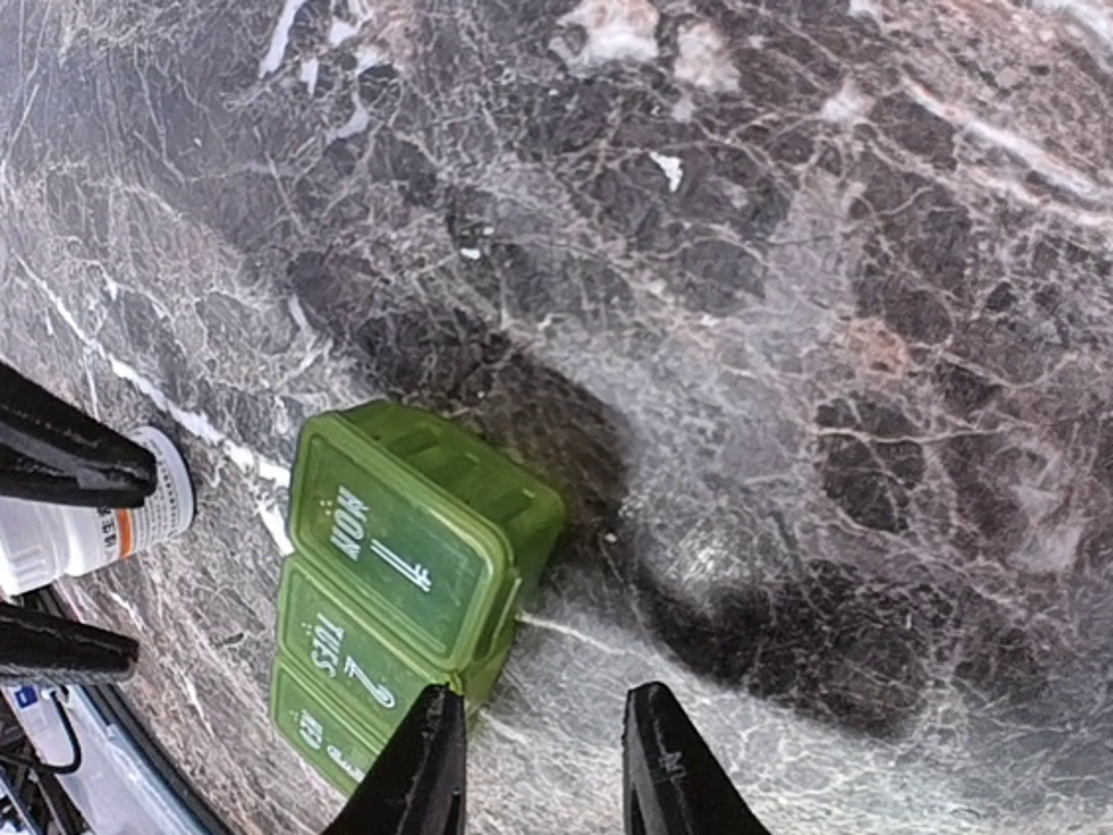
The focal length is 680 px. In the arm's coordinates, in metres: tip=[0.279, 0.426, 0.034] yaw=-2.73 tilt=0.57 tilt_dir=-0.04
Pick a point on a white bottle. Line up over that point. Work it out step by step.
White bottle: at (36, 541)
Spot straight below the gripper: (600, 650)
Gap right in the picture ≈ -0.122 m
Gap up in the picture ≈ 0.004 m
Picture right, in the arm's axes = (cos(yaw), sin(yaw)) = (cos(-2.73), sin(-2.73)) = (-0.916, -0.400)
Picture up, in the arm's axes = (-sin(yaw), cos(yaw)) = (0.400, -0.916)
Move = gap right × picture right + gap up × picture up = -0.122 × (-0.916, -0.400) + 0.004 × (0.400, -0.916) = (0.113, 0.045) m
Target = tip + move = (0.279, 0.426) + (0.113, 0.045) = (0.392, 0.471) m
Length of the move = √(0.113² + 0.045²) = 0.122 m
Lined up before the move (within 0.02 m)? 0.122 ≥ 0.02, so no
